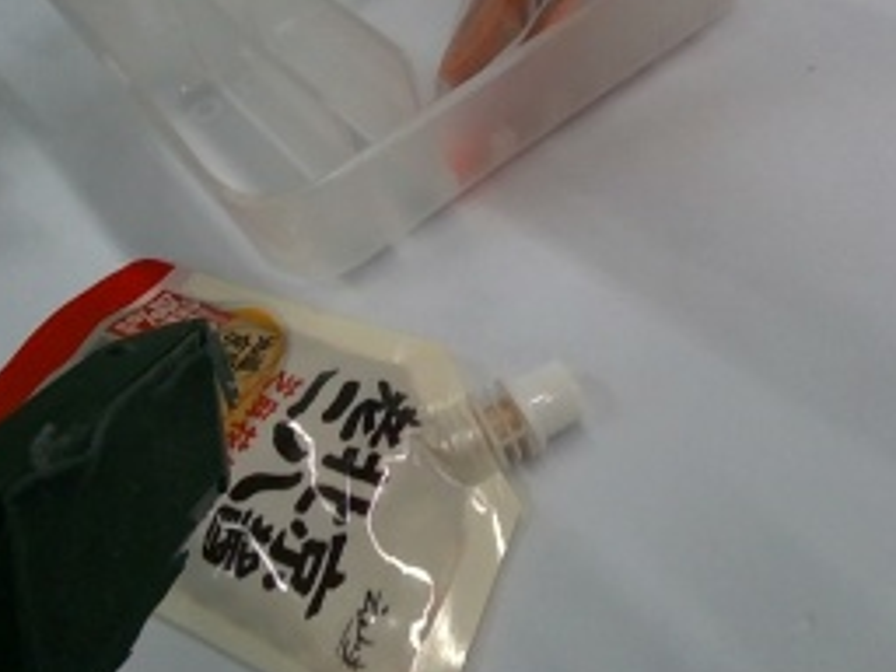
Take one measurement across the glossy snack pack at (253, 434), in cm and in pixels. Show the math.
Actual size: about 9.1 cm
Edge pixels: (171, 621), (308, 310)
Size in pixels = sqrt((308 - 171)^2 + (621 - 310)^2) = 340 px
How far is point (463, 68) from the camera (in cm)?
25.1
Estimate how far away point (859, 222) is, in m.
0.24
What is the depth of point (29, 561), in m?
0.06
